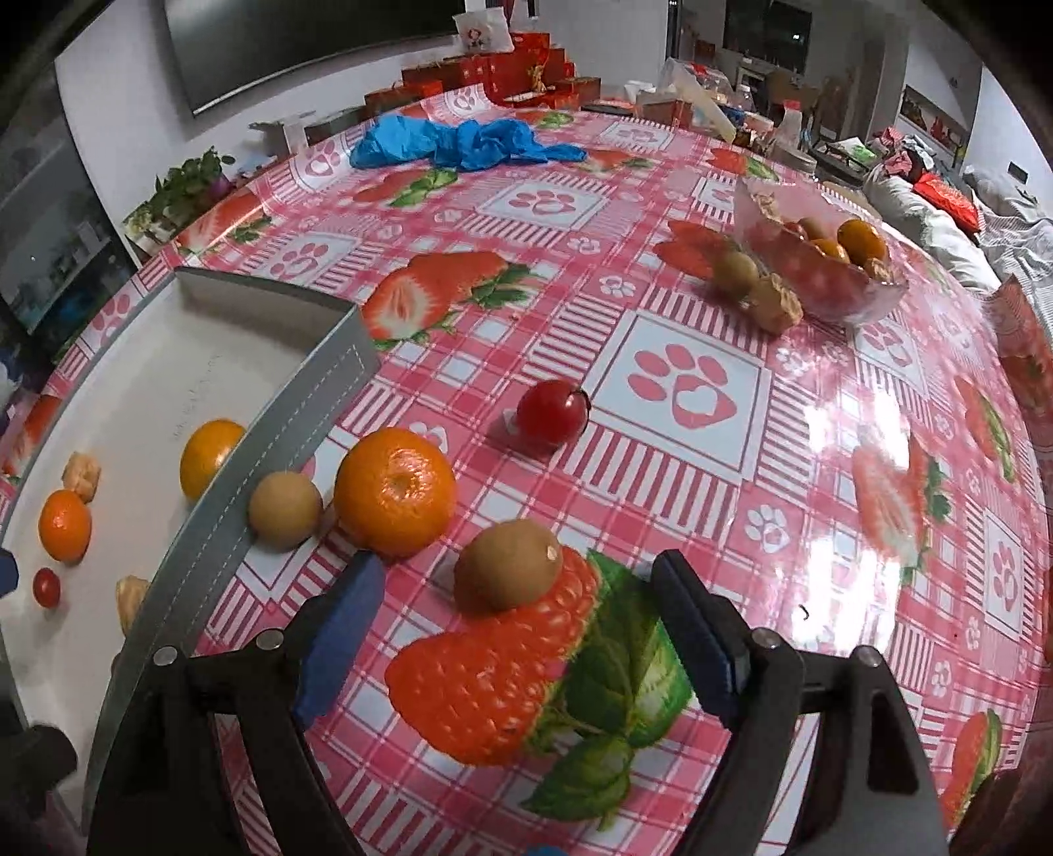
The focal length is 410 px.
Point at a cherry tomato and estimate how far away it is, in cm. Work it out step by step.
Position in the image: (553, 408)
Opposite edges: (519, 403), (587, 419)
Size in the image = sqrt((587 - 519)^2 + (419 - 403)^2) = 70 px
True size ≈ 2.3 cm
Distance = focal length * true size / size in the image = 410 * 2.3 / 70 = 13.5 cm
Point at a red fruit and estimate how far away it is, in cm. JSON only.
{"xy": [473, 691], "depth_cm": 10.4}
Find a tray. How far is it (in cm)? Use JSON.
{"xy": [243, 349], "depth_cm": 18.0}
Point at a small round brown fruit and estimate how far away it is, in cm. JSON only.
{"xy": [510, 565], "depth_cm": 10.2}
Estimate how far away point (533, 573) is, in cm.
10.3
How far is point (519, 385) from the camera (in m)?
0.160
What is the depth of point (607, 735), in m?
0.095
